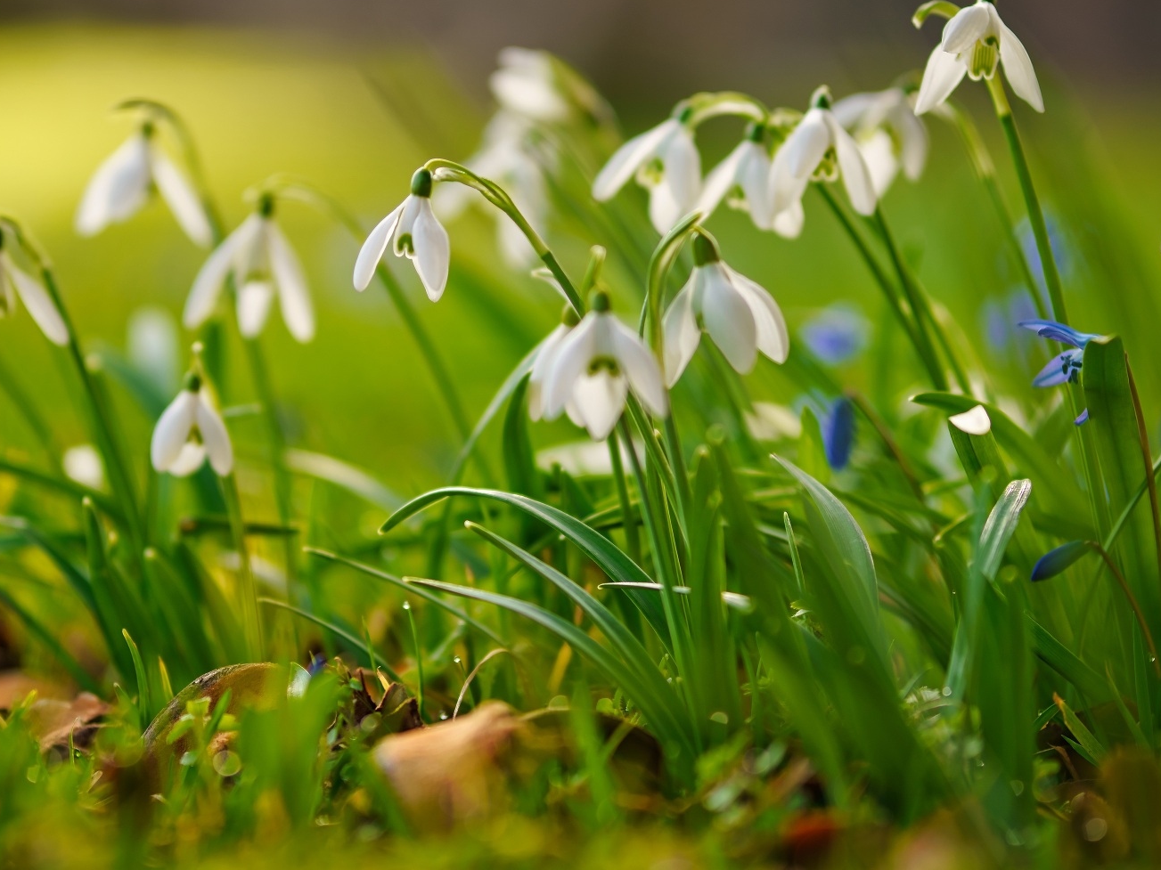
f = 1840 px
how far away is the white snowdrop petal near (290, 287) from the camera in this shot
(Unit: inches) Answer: 14.3
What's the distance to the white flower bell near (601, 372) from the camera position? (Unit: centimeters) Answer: 27.7
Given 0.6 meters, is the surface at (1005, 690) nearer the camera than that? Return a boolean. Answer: True
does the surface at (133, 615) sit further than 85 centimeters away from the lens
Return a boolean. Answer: False
